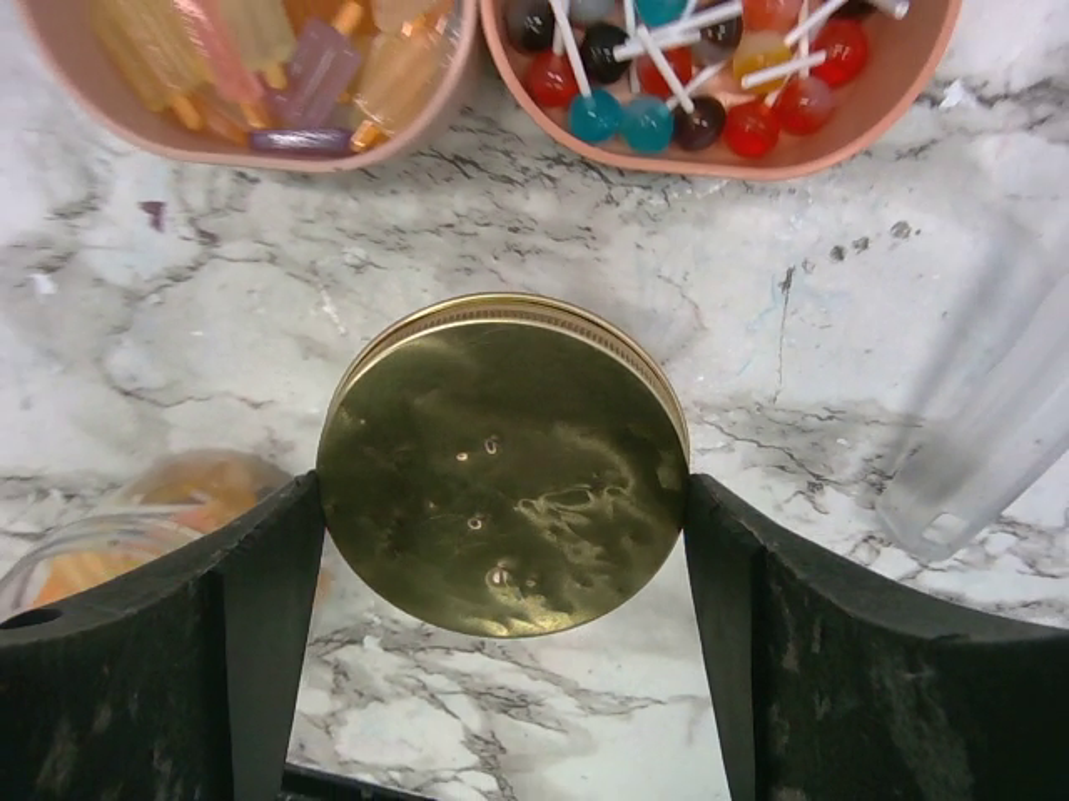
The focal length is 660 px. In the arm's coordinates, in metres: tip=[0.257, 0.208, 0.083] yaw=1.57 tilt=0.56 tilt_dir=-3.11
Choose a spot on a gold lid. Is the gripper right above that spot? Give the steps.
Gold lid: pixel (503, 459)
Where the gripper would land: (514, 490)
Gap right in the picture ≈ -0.002 m
Gap up in the picture ≈ 0.010 m
Picture right, in the arm's axes = (cos(yaw), sin(yaw)) = (cos(1.57), sin(1.57)) = (0.001, 1.000)
Picture up, in the arm's axes = (-sin(yaw), cos(yaw)) = (-1.000, 0.001)
Move = gap right × picture right + gap up × picture up = -0.002 × (0.001, 1.000) + 0.010 × (-1.000, 0.001) = (-0.010, -0.002) m
Target = tip + move = (0.257, 0.208) + (-0.010, -0.002) = (0.247, 0.206) m
Distance to move = √((-0.010)² + (-0.002)²) = 0.010 m
Lined up (within 0.02 m)? 0.010 < 0.02, so yes
